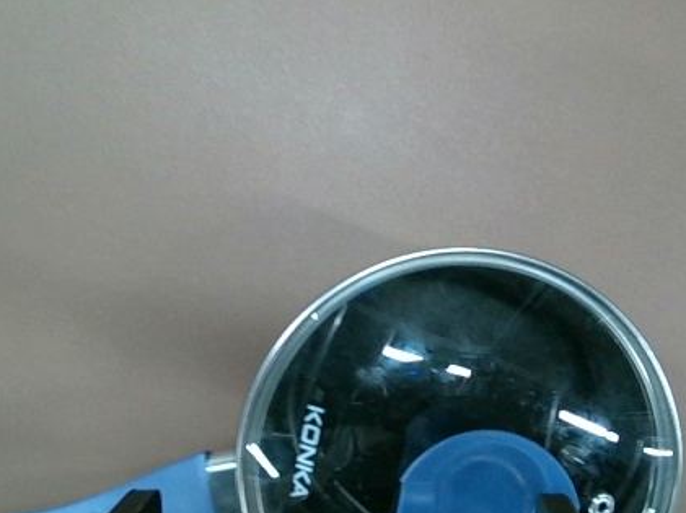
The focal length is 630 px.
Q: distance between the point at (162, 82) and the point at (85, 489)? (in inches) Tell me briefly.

Estimated: 8.3 in.

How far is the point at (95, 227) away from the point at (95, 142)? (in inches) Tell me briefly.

Best guess: 1.7 in.

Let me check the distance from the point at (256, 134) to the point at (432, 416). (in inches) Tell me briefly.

The distance is about 6.5 in.

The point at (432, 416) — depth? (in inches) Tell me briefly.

About 9.3 in from the camera.

